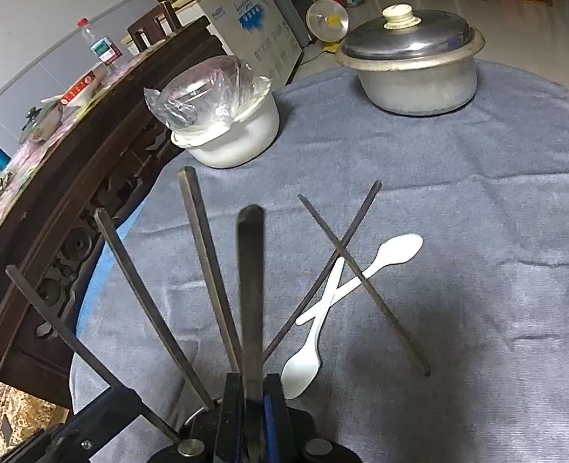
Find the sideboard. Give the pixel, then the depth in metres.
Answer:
(68,239), 0.483 metres

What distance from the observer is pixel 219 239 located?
1.390 ft

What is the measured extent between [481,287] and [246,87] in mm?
395

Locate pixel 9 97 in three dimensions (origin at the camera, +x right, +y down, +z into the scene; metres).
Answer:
(-1.231, -0.722, 1.067)

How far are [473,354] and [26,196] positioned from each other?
0.610m

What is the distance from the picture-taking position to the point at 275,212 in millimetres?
412

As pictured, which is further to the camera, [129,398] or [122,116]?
[122,116]

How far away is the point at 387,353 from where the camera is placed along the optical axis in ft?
0.809

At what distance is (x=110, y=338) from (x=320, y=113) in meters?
0.472

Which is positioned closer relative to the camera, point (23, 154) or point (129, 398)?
point (129, 398)

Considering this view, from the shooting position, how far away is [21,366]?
1.219 ft

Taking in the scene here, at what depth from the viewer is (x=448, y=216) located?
0.306 m

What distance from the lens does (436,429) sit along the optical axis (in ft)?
0.629

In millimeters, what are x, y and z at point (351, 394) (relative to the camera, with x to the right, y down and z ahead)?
(56, 126, 236)

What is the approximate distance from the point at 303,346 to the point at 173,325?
17.1 centimetres

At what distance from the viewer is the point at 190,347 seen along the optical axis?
330 mm

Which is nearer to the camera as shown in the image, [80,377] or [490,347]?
[490,347]

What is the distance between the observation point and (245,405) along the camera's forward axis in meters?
0.098
